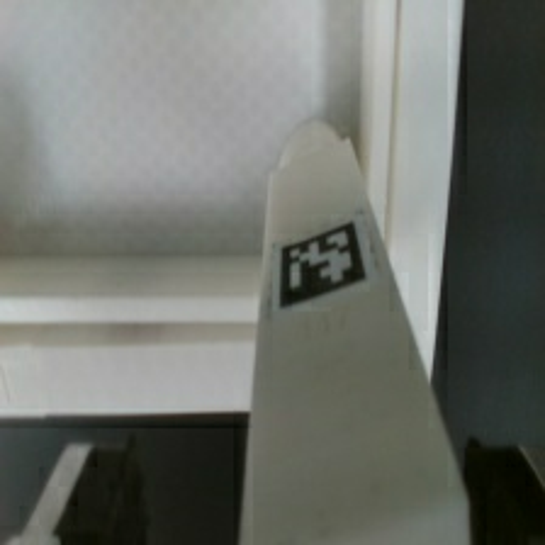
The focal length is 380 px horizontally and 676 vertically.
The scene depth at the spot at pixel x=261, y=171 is 172 millimetres.
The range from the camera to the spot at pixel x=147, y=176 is 174 millimetres.
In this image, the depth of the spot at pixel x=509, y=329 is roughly 189 millimetres.
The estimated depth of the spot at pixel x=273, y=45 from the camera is 160 millimetres.
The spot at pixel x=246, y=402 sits 168 millimetres from the camera.
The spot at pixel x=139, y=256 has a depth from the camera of 183 millimetres.
